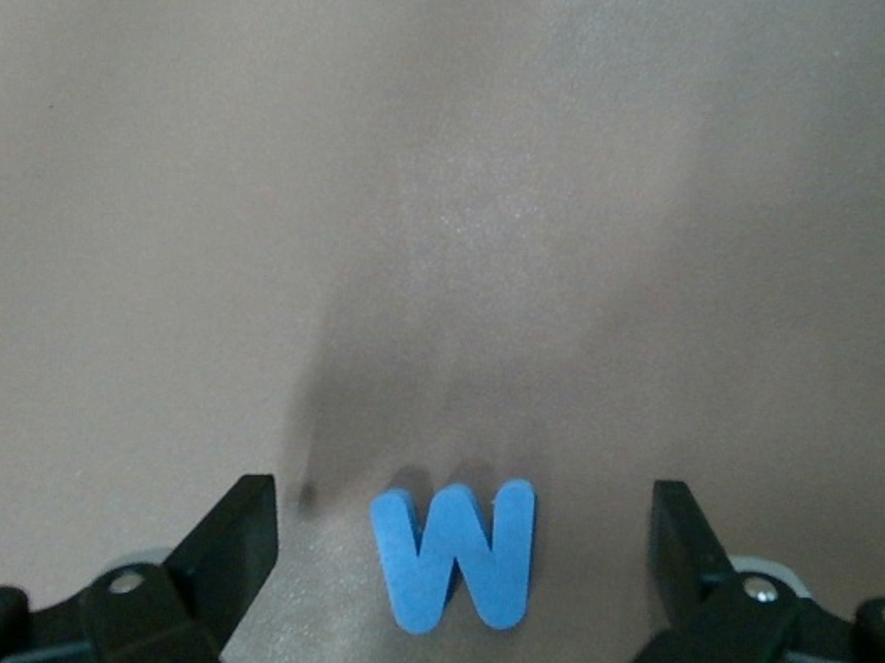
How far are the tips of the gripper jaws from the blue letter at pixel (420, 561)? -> 2.1 centimetres, roughly.
